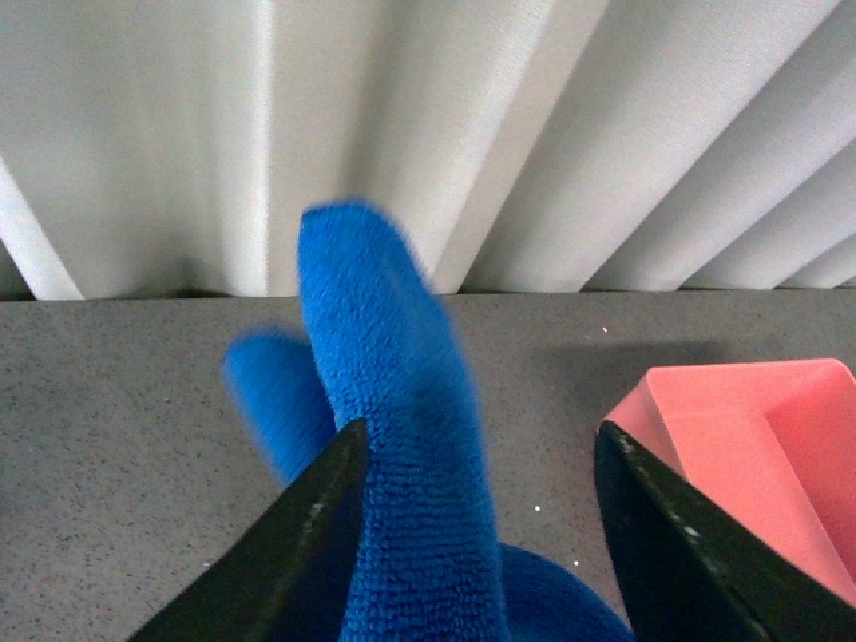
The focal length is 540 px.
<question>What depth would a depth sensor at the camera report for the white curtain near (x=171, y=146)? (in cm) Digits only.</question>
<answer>39.0</answer>
